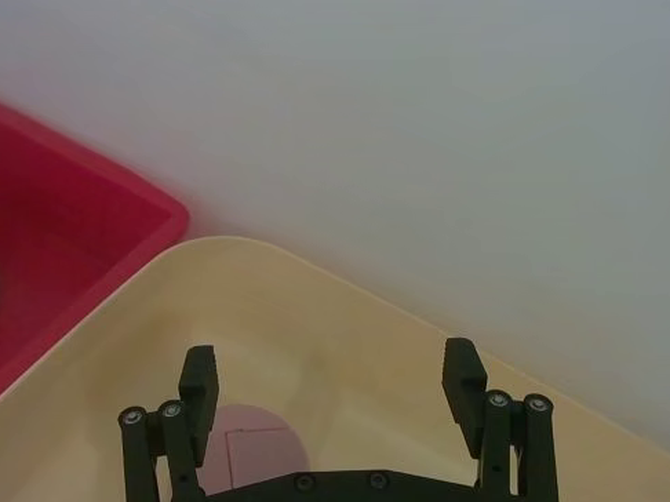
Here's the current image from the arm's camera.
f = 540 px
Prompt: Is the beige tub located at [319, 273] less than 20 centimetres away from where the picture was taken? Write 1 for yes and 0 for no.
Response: 0

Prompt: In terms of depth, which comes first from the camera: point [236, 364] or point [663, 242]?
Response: point [663, 242]

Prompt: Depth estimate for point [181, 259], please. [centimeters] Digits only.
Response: 26.7

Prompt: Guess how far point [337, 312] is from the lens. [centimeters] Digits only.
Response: 28.1

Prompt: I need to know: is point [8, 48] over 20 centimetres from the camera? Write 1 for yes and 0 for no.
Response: 1

